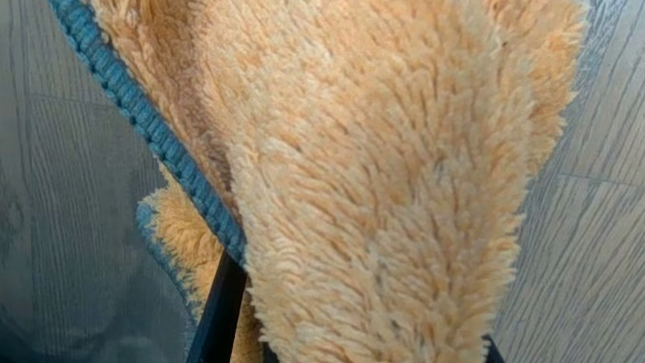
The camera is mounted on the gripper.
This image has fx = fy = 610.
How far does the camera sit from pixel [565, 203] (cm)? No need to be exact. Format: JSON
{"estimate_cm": 42}
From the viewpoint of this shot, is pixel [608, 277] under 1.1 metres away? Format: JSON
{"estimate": true}
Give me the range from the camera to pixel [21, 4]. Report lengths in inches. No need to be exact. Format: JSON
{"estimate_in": 15}
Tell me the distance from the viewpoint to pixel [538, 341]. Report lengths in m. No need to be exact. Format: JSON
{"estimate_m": 0.46}
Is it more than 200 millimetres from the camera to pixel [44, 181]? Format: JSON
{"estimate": true}
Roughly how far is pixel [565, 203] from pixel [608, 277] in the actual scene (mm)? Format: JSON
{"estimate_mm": 70}
